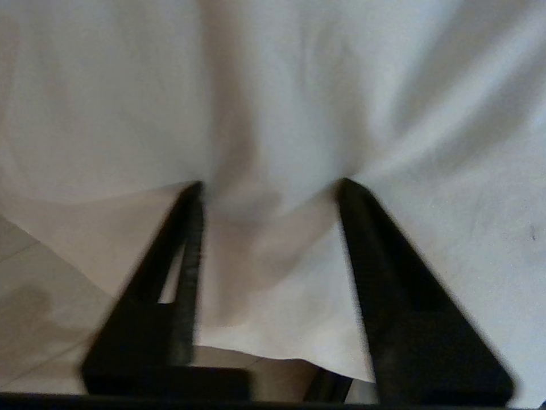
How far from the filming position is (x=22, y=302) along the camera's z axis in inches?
24.08

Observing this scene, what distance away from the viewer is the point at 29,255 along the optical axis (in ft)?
1.98

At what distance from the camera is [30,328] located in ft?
2.02

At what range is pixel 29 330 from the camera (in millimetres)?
615

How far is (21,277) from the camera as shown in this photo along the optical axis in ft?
1.99

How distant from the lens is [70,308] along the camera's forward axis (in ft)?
2.09

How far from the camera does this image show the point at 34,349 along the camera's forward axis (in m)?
0.62

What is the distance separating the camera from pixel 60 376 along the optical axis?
65.6cm

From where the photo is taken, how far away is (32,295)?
615 mm
